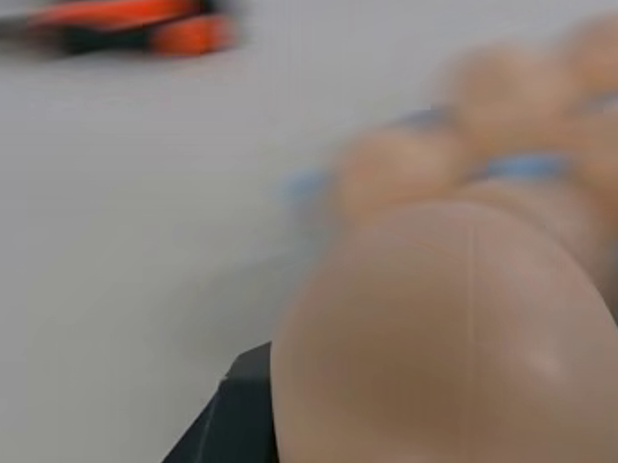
If I'm looking through this camera, how far away is point (x=373, y=316)?
=> 0.062 meters
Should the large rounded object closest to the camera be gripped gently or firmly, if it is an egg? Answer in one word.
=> Gently
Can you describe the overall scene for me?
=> A large, smooth, light brown rounded object fills the lower right, with several similar blurry ones behind it and bits of blue between them. They are on a plain pale grey surface. An orange and black object is at the top left, and something dark shows at the bottom edge.
How far is point (x=516, y=415) from where the picture was taken?
=> 0.058 meters
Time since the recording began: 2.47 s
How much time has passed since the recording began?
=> 2.47 seconds
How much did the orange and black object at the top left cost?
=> The photo can't show that.
depth from camera for the egg at (x=454, y=422)
=> 0.059 meters
